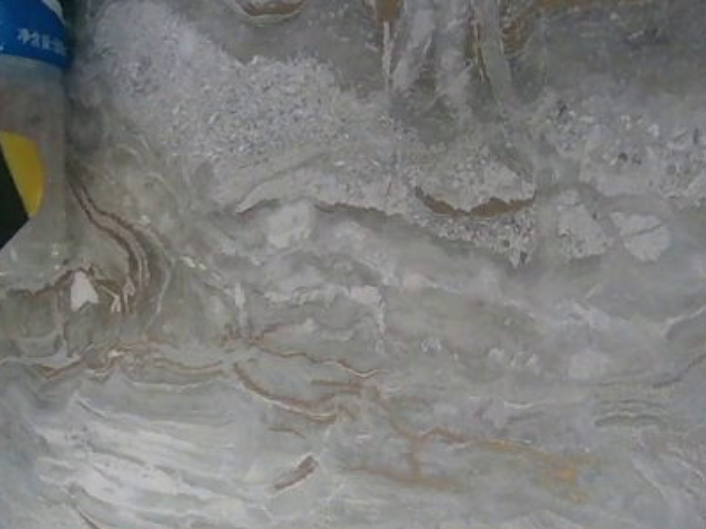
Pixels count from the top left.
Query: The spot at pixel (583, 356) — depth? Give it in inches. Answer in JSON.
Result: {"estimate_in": 7.5}
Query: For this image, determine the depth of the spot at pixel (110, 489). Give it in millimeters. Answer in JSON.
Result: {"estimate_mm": 321}
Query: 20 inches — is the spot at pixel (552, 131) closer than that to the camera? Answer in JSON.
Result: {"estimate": true}
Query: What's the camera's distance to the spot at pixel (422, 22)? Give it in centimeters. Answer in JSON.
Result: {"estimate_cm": 22.4}
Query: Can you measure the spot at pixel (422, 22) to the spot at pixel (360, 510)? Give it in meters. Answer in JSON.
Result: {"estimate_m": 0.164}
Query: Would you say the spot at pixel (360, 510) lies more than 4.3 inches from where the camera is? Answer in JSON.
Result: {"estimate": true}
